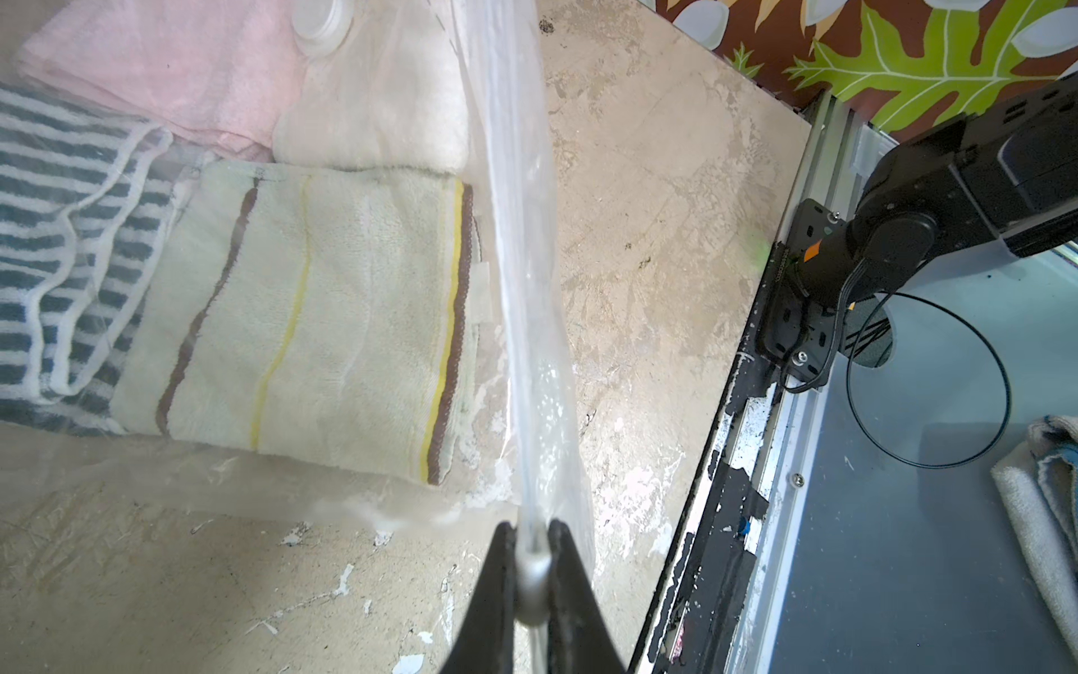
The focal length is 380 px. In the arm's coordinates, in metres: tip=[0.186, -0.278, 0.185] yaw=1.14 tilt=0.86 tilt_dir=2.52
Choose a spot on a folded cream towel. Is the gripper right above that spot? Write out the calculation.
Folded cream towel: pixel (309, 314)
Where the gripper would land: (536, 544)
Offset right in the image ≈ -0.107 m
Offset up in the image ≈ 0.099 m
Image right, in the arm's axes = (cos(yaw), sin(yaw)) = (cos(1.14), sin(1.14)) = (0.418, 0.909)
Image up, in the arm's axes = (-sin(yaw), cos(yaw)) = (-0.909, 0.418)
Move = offset right × image right + offset up × image up = -0.107 × (0.418, 0.909) + 0.099 × (-0.909, 0.418) = (-0.135, -0.056) m
New position = tip + move = (0.186, -0.278) + (-0.135, -0.056) = (0.051, -0.334) m
Distance to move = √((-0.135)² + (-0.056)²) = 0.146 m
Lined up (within 0.02 m)? 0.146 ≥ 0.02, so no
